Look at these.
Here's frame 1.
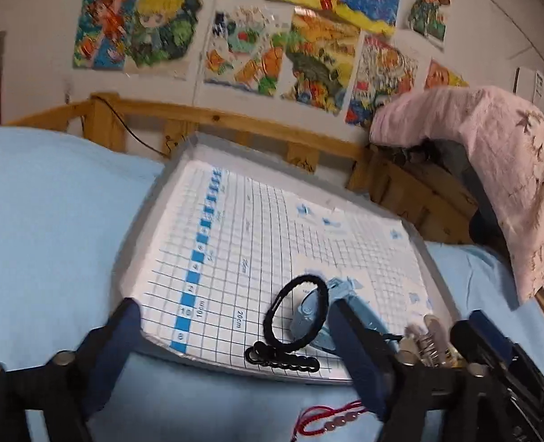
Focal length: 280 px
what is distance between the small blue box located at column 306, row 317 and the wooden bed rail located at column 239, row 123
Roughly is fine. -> Roughly 857 mm
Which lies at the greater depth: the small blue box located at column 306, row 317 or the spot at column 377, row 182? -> The spot at column 377, row 182
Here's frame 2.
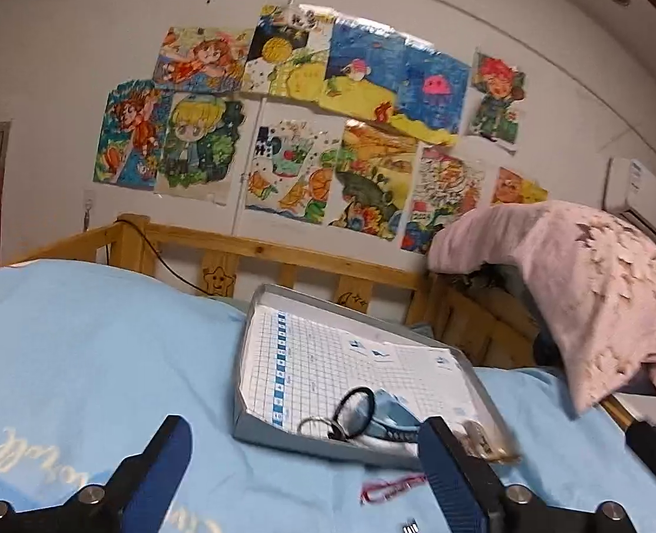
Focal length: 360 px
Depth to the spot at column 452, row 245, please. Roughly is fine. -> Roughly 1063 mm
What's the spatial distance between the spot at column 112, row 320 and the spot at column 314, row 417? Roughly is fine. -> Roughly 227 mm
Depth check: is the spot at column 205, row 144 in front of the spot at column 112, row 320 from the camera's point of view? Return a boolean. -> False
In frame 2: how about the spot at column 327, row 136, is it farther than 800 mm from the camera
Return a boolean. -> True
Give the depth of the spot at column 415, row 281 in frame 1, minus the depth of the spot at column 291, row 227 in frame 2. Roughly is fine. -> -879 mm
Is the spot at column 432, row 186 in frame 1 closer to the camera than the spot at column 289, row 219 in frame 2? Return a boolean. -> True
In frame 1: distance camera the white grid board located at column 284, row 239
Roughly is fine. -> Roughly 267 mm
